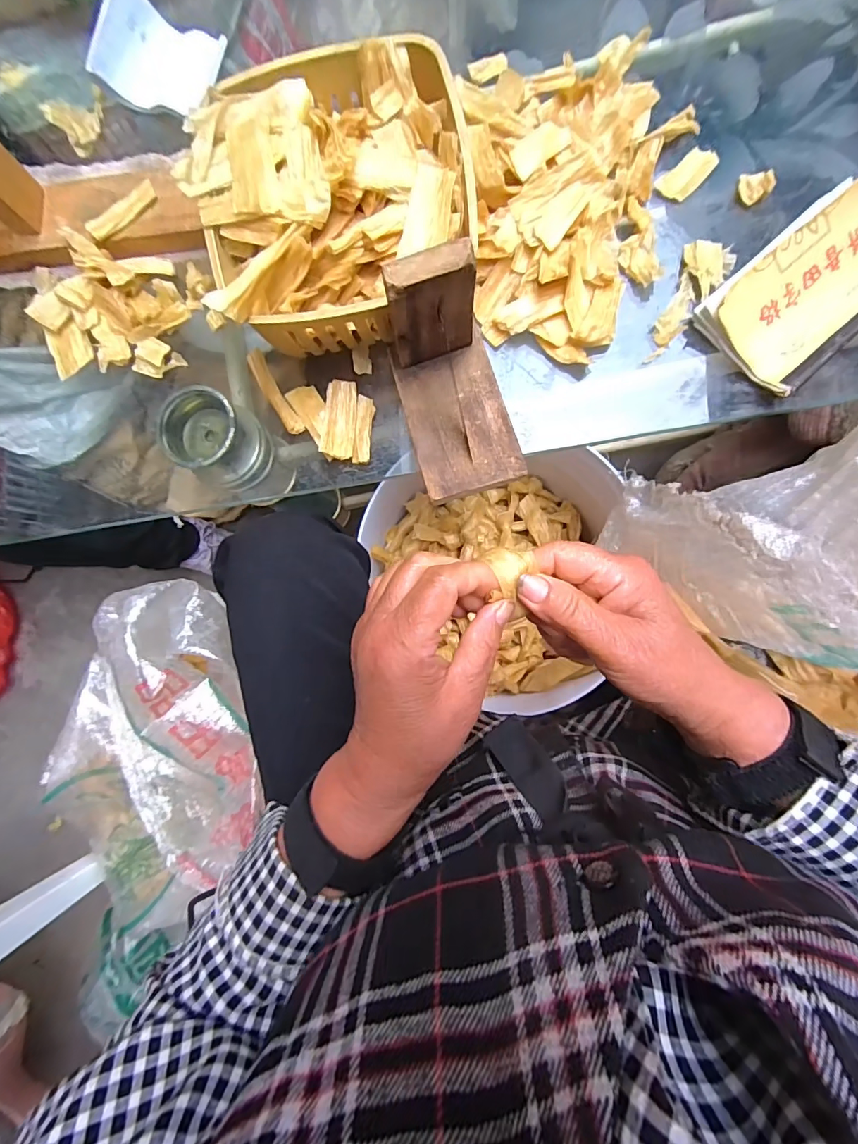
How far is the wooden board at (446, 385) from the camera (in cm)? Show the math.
Edge pixels: (420, 251), (479, 492)
Real size ≈ 16.7 cm
Size in the image = √((479 - 420)² + (492 - 251)²) = 248 px
Focal length ≈ 460 px
Depth = focal length × real size / size in the image = 460 × 16.7 / 248 = 31.0 cm
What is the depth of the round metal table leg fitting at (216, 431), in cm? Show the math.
Edge pixels: (162, 409), (272, 464)
Real size ≈ 11.6 cm
Size in the image = √((272 - 162)² + (464 - 409)²) = 123 px
Depth = focal length × real size / size in the image = 460 × 11.6 / 123 = 43.4 cm
